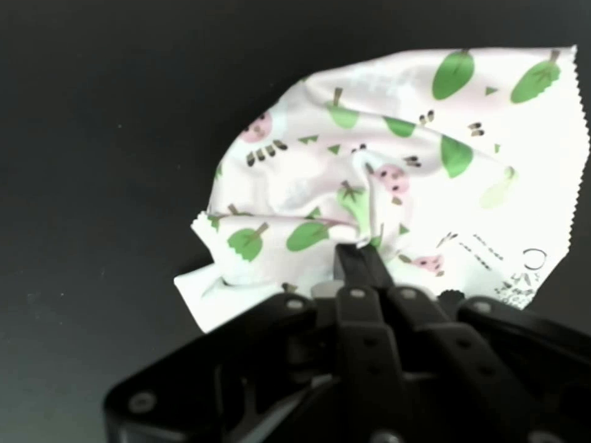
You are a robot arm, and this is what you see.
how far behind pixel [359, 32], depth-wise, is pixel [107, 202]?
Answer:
Around 1.5 inches, I think.
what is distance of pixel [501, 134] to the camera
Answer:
Roughly 7.2 inches.
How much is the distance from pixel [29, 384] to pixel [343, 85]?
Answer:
10.3 inches
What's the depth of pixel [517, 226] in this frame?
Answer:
It's 7.7 inches away.
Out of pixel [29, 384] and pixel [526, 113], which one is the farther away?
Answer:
pixel [29, 384]
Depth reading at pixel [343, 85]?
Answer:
Close to 6.8 inches.
